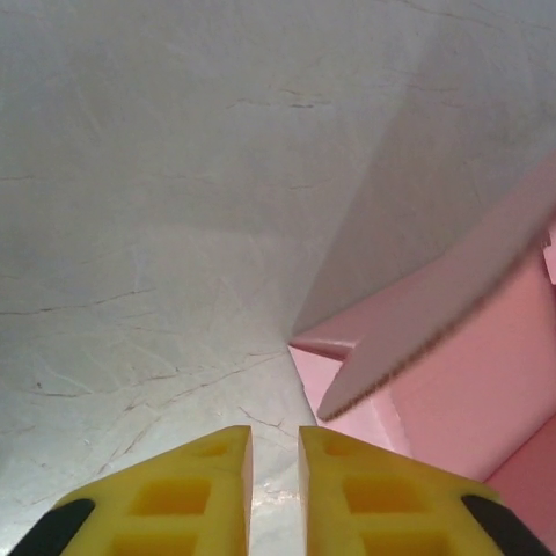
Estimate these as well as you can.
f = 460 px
1. Where does the paper box at x=475, y=371 sit, left or right, with respect to the gripper?
right
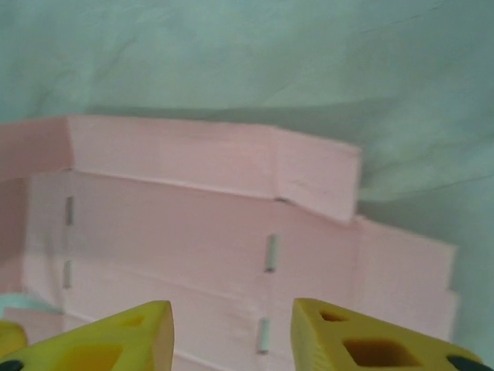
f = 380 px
2. Where does the sheet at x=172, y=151 sit, left or right, with respect to the gripper?
left
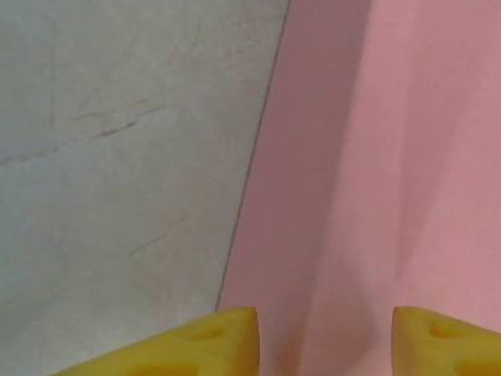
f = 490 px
3. Where does the paper box at x=464, y=161 sit, left or right, with respect to the gripper?
right
